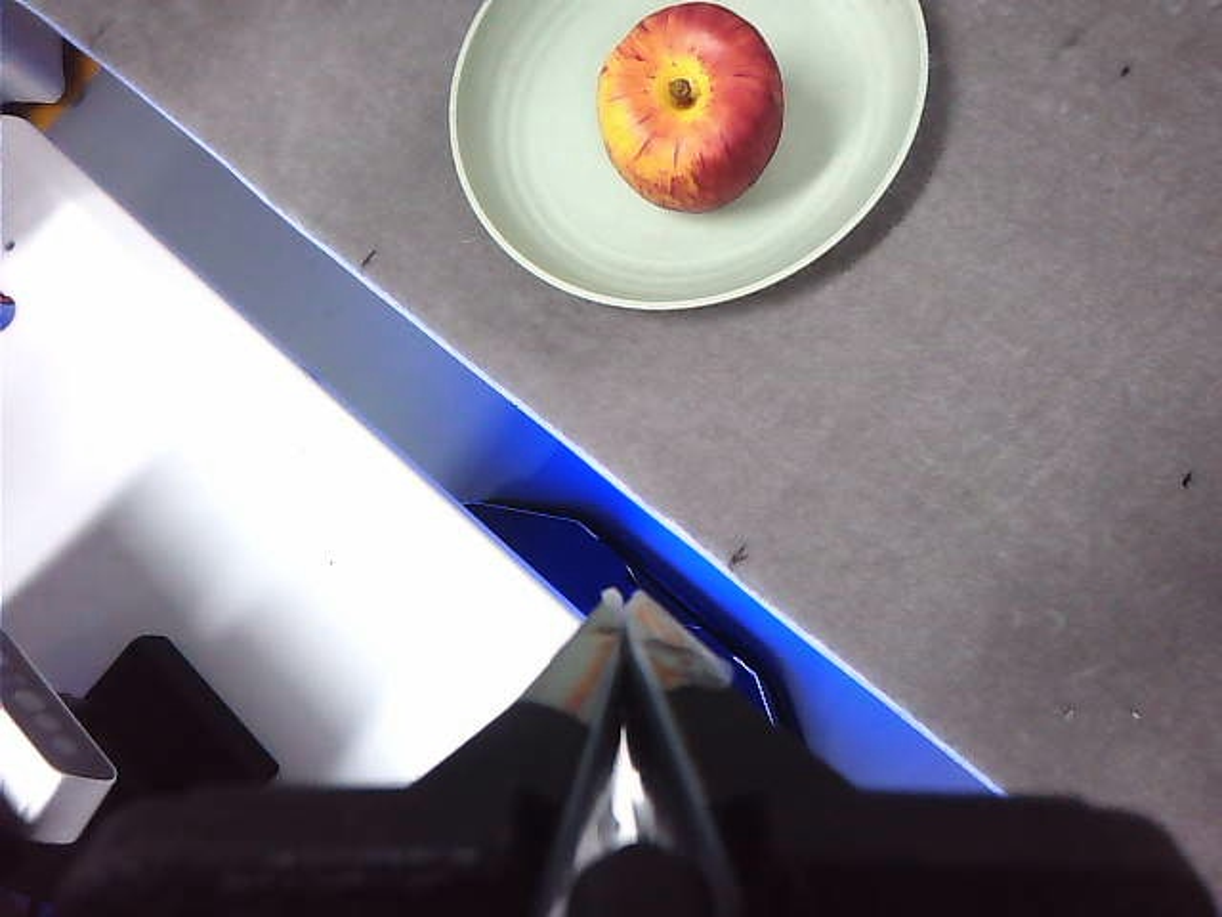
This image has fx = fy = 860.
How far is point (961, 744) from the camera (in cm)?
31.1
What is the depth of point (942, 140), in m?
0.359
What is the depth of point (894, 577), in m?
0.327
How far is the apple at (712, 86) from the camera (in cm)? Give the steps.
Real size ≈ 7.0 cm
Edge pixels: (623, 176), (762, 37)
Size in pixels = √((762 − 623)² + (176 − 37)²) = 197 px
Depth = focal length × real size / size in pixels = 860 × 7.0 / 197 = 30.6 cm
